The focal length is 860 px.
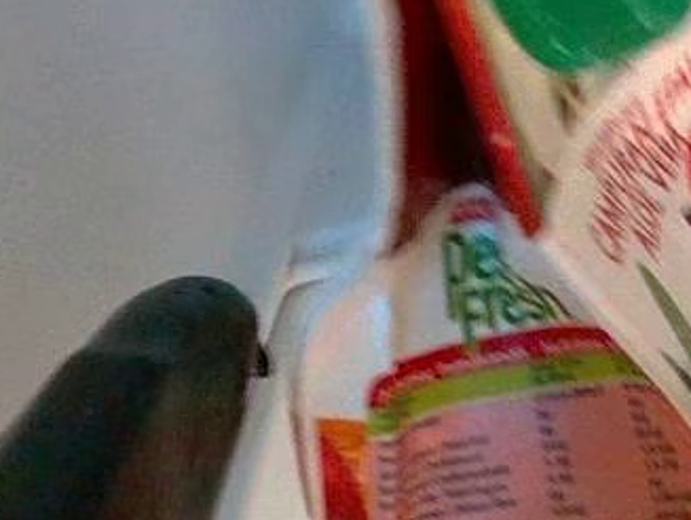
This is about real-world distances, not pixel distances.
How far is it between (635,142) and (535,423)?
3.7cm

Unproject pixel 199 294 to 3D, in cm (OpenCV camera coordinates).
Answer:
(-1.6, 0.4, 9.5)

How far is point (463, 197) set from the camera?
103 mm

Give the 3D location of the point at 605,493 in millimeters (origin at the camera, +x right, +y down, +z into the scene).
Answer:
(29, 26, 93)

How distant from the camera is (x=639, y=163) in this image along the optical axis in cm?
10.2

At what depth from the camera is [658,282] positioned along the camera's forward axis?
0.315 feet

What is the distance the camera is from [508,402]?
0.101 m

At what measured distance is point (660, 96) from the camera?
4.32 inches

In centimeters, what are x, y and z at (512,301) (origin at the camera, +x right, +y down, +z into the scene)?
(2.0, 0.5, 10.1)

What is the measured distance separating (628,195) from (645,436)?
28 millimetres

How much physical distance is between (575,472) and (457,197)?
0.114 ft

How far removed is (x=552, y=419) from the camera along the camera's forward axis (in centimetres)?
9.8

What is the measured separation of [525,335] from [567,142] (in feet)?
0.078

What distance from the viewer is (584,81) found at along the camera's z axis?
9.5 cm

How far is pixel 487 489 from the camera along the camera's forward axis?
0.326 feet

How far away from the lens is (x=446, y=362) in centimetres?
10.5
